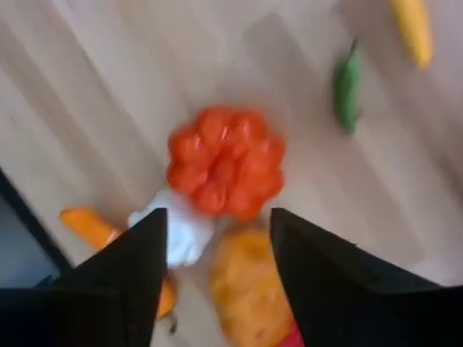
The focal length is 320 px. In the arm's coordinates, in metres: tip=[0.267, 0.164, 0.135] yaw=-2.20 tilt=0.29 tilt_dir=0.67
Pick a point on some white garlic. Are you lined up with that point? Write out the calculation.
White garlic: at (180, 231)
Where the gripper would land: (254, 163)
Gap right in the picture ≈ -0.049 m
Gap up in the picture ≈ -0.054 m
Picture right, in the arm's axes = (cos(yaw), sin(yaw)) = (cos(-2.20), sin(-2.20)) = (-0.589, -0.808)
Picture up, in the arm's axes = (-sin(yaw), cos(yaw)) = (0.808, -0.589)
Move = gap right · picture right + gap up · picture up = -0.049 · (-0.589, -0.808) + (-0.054) · (0.808, -0.589) = (-0.015, 0.071) m
New position = tip + move = (0.267, 0.164) + (-0.015, 0.071) = (0.252, 0.235) m
Distance to move = √((-0.015)² + 0.071²) = 0.073 m
Lined up (within 0.02 m)? 0.073 ≥ 0.02, so no
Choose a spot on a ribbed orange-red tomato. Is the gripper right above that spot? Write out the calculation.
Ribbed orange-red tomato: at (227, 164)
Where the gripper would land: (254, 163)
Gap right in the picture ≈ -0.016 m
Gap up in the picture ≈ -0.002 m
Picture right, in the arm's axes = (cos(yaw), sin(yaw)) = (cos(-2.20), sin(-2.20)) = (-0.589, -0.808)
Picture up, in the arm's axes = (-sin(yaw), cos(yaw)) = (0.808, -0.589)
Move = gap right · picture right + gap up · picture up = -0.016 · (-0.589, -0.808) + (-0.002) · (0.808, -0.589) = (0.008, 0.014) m
New position = tip + move = (0.267, 0.164) + (0.008, 0.014) = (0.275, 0.178) m
Distance to move = √(0.008² + 0.014²) = 0.016 m
Lined up (within 0.02 m)? 0.016 < 0.02, so yes
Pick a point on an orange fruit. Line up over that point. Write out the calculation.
Orange fruit: at (249, 283)
Where the gripper would land: (254, 163)
Gap right in the picture ≈ 0.001 m
Gap up in the picture ≈ -0.085 m
Picture right, in the arm's axes = (cos(yaw), sin(yaw)) = (cos(-2.20), sin(-2.20)) = (-0.589, -0.808)
Picture up, in the arm's axes = (-sin(yaw), cos(yaw)) = (0.808, -0.589)
Move = gap right · picture right + gap up · picture up = 0.001 · (-0.589, -0.808) + (-0.085) · (0.808, -0.589) = (-0.069, 0.049) m
New position = tip + move = (0.267, 0.164) + (-0.069, 0.049) = (0.198, 0.213) m
Distance to move = √((-0.069)² + 0.049²) = 0.085 m
Lined up before moving (within 0.02 m)? 0.085 ≥ 0.02, so no
